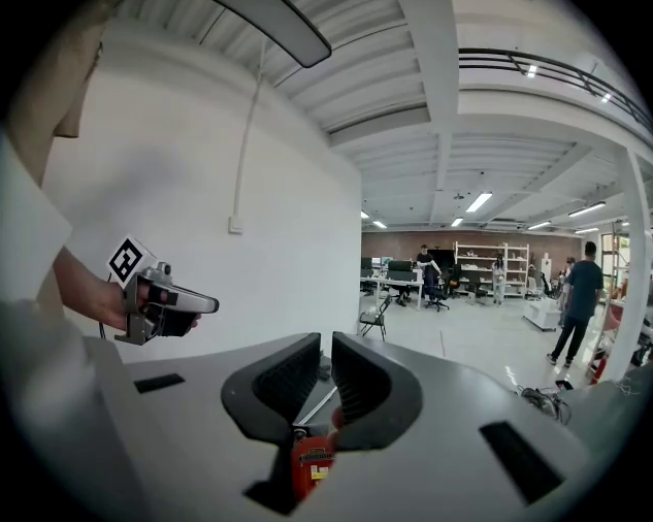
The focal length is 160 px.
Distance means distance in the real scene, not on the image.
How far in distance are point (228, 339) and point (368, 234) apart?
5.414 m

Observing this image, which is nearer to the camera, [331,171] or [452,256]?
[331,171]

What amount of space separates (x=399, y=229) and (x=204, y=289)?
5.612 meters

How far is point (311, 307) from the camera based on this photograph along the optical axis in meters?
1.475

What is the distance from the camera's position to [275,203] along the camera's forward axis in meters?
1.074

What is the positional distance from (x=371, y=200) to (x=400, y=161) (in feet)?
6.025

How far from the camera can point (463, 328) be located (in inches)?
98.96

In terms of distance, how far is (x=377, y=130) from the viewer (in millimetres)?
1263

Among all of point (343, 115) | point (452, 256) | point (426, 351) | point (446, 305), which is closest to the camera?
point (343, 115)

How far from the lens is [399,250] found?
5.172 m

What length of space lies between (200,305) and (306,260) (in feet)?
3.944

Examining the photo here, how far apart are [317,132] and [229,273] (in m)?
1.645

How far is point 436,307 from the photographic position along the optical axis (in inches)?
151.43

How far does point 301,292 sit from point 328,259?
0.509m

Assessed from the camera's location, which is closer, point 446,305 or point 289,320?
point 289,320

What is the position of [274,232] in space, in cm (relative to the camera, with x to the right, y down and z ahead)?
(-37.4, -20.5, 108.7)

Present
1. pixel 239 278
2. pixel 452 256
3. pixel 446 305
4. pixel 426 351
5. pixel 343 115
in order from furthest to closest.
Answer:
pixel 452 256 > pixel 446 305 > pixel 426 351 > pixel 343 115 > pixel 239 278

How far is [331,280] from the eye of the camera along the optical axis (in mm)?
1769

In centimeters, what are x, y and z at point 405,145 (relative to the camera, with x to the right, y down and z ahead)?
(107.5, -155.3, 167.6)

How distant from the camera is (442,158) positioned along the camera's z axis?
1.514 m

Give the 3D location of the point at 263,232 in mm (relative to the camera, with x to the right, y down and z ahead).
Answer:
(-428, -192, 1007)

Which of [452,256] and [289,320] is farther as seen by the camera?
[452,256]

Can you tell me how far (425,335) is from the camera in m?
2.502
